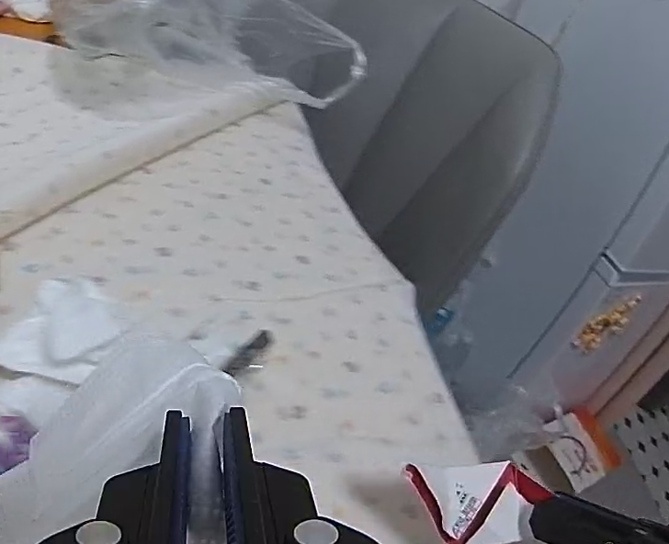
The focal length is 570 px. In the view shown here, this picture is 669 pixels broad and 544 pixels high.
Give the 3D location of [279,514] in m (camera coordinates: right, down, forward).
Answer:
(-0.007, 0.037, 0.080)

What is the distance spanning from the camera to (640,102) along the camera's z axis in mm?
919

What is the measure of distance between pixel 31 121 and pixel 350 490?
0.334 metres

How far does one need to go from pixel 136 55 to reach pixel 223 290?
0.603 feet

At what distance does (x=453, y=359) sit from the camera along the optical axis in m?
1.265

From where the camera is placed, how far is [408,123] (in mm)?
754

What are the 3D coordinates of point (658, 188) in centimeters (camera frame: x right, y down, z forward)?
(60.5, -14.9, 90.8)

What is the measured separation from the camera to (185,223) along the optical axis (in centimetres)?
34.1

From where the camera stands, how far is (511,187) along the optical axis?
24.30 inches

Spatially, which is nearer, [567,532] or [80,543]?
[80,543]

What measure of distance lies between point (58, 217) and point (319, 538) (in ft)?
0.939

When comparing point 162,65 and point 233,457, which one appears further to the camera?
point 162,65

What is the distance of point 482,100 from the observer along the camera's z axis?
0.678 m

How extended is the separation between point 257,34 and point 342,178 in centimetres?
31.8

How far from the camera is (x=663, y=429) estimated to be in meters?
1.737

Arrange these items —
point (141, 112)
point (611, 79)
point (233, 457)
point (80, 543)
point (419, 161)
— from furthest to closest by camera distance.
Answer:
point (611, 79) → point (419, 161) → point (141, 112) → point (233, 457) → point (80, 543)

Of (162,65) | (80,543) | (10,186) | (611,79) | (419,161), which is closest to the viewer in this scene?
(80,543)

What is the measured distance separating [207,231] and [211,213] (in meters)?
0.019

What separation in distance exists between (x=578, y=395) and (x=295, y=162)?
1185mm

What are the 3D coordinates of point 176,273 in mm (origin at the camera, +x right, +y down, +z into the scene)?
(-87, 1, 304)

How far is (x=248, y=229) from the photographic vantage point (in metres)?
0.363

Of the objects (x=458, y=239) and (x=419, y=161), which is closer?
(x=458, y=239)

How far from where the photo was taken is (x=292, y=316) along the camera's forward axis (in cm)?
31.5
